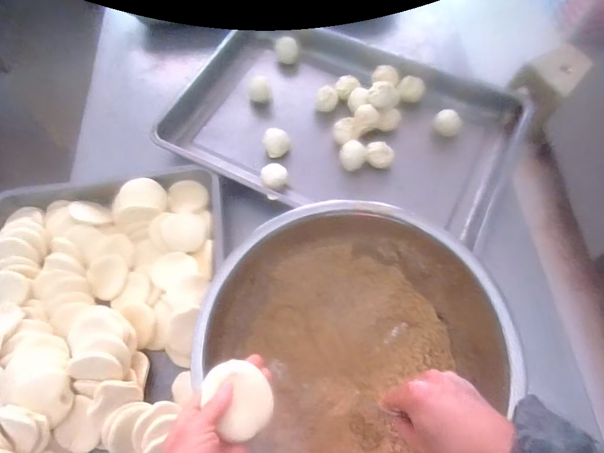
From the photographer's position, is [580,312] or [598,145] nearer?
[598,145]

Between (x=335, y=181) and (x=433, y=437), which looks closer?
(x=433, y=437)

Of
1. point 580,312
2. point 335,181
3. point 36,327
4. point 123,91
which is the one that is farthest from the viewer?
point 580,312

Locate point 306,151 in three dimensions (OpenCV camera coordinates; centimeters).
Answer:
(0.9, -14.5, 77.1)

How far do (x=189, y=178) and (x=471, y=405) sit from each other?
56.4 centimetres

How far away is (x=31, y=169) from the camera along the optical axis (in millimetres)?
1451

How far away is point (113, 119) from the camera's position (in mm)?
803

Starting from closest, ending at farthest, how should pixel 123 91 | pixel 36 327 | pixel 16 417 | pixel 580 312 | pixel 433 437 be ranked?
pixel 433 437, pixel 16 417, pixel 36 327, pixel 123 91, pixel 580 312

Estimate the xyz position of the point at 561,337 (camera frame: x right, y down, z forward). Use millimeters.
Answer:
(385, 164, 606)

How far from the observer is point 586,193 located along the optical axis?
141.1 centimetres

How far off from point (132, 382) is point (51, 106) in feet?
4.52

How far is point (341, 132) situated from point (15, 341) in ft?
2.03

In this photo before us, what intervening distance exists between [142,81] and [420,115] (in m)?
0.58

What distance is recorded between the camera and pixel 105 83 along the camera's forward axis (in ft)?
2.80

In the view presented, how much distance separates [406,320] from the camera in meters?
0.60

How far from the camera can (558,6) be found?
1.99 meters

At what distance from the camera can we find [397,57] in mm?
775

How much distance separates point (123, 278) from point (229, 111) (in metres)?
0.40

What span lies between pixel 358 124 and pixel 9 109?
1.28 m

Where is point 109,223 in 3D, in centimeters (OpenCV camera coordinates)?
(-33.0, -0.5, 67.9)

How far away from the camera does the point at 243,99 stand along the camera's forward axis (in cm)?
83.7

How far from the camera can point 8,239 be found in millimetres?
661

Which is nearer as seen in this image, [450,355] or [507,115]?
[450,355]
